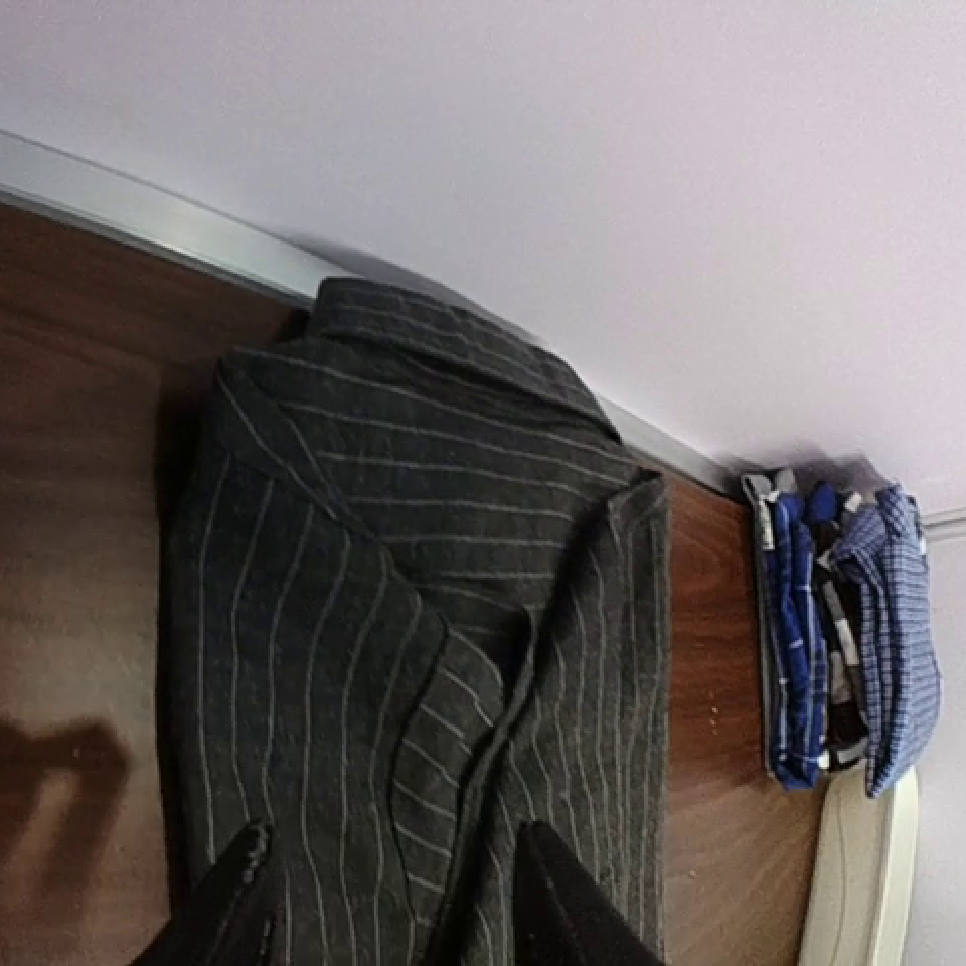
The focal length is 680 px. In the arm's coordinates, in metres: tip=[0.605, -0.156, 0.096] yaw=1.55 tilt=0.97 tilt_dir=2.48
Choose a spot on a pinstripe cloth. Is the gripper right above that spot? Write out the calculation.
Pinstripe cloth: at (498, 538)
Where the gripper would land: (398, 854)
Gap right in the picture ≈ 0.104 m
Gap up in the picture ≈ 0.080 m
Picture right, in the arm's axes = (cos(yaw), sin(yaw)) = (cos(1.55), sin(1.55)) = (0.021, 1.000)
Picture up, in the arm's axes = (-sin(yaw), cos(yaw)) = (-1.000, 0.021)
Move = gap right · picture right + gap up · picture up = 0.104 · (0.021, 1.000) + 0.080 · (-1.000, 0.021) = (-0.078, 0.106) m
Target = tip + move = (0.605, -0.156) + (-0.078, 0.106) = (0.527, -0.050) m
Length of the move = √((-0.078)² + 0.106²) = 0.132 m
Lined up (within 0.02 m)? 0.132 ≥ 0.02, so no
